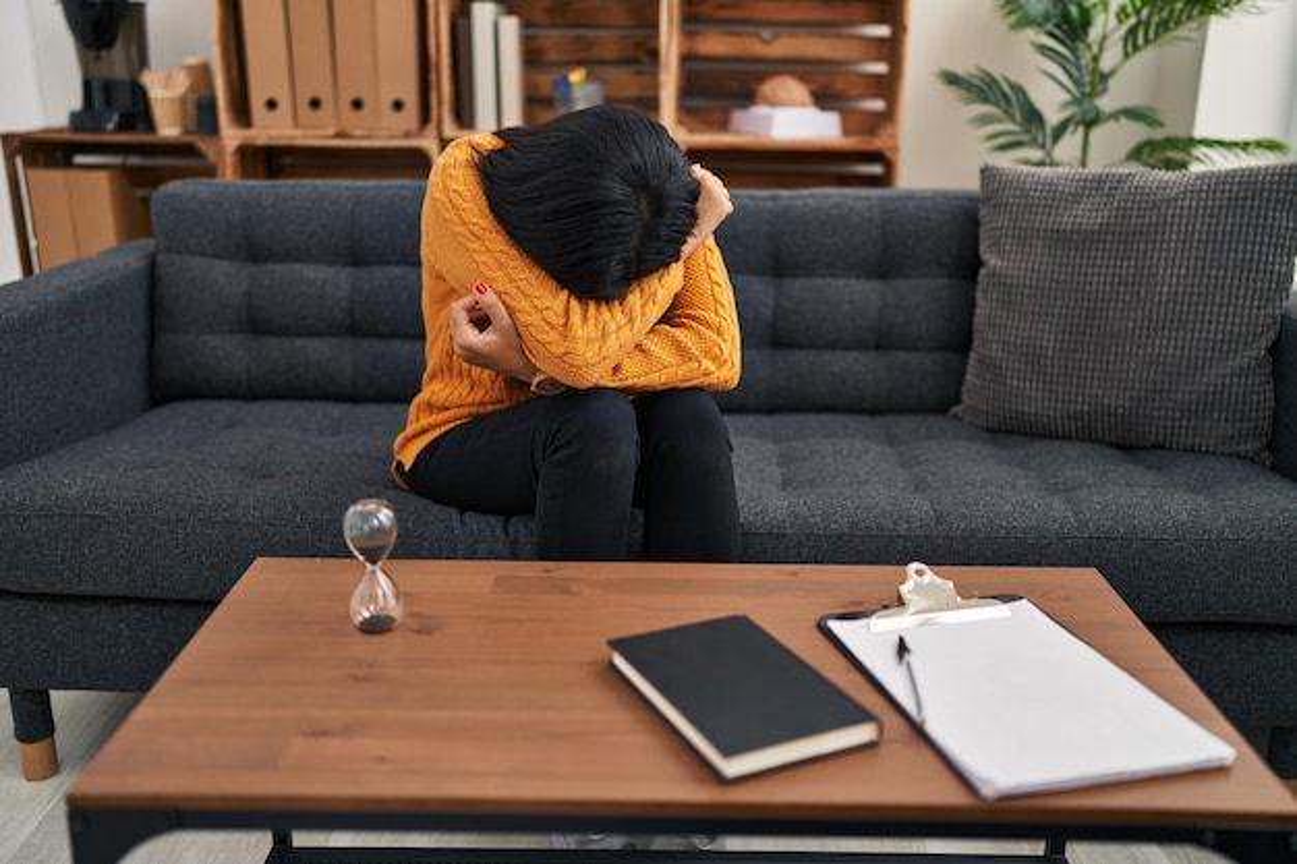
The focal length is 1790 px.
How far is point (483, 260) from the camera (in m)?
1.85
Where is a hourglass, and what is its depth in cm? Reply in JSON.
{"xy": [373, 554], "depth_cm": 153.0}
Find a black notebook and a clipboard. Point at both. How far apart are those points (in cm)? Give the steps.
Black notebook: pixel (742, 695), depth ≈ 139.0 cm
Clipboard: pixel (1018, 695), depth ≈ 141.7 cm
Gap across the image ≈ 22.0 cm
Depth gap = 141.7 - 139.0 = 2.7 cm
Straight-line distance = √(gap across the image² + depth gap²) = √(22.0² + 2.7²) = 22.2 cm
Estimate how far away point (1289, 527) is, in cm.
196.9
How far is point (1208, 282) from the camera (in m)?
2.22
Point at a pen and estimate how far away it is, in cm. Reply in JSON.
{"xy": [912, 680], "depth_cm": 143.9}
